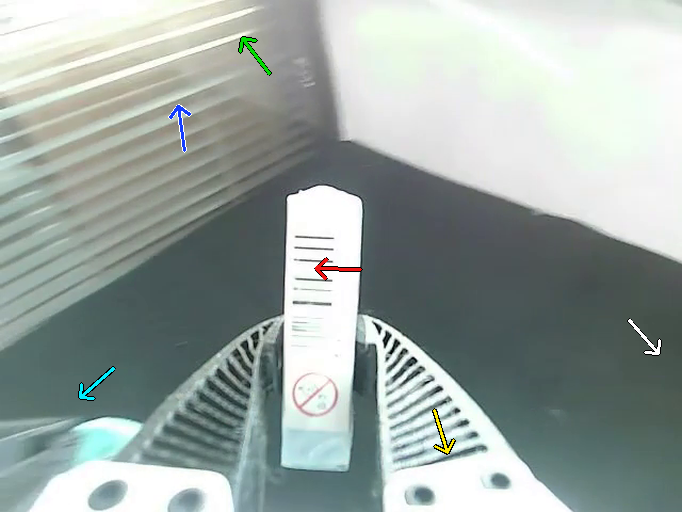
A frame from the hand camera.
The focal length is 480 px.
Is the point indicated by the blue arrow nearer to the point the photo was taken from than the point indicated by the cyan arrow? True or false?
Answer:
False
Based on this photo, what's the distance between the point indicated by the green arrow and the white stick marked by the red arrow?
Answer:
60.9 cm
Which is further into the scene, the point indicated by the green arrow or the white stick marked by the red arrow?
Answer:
The point indicated by the green arrow
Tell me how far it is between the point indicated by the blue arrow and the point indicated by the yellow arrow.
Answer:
62.5 cm
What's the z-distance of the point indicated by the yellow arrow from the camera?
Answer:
8.8 cm
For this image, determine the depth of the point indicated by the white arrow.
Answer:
39.8 cm
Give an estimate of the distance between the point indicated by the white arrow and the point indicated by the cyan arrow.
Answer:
53.3 cm
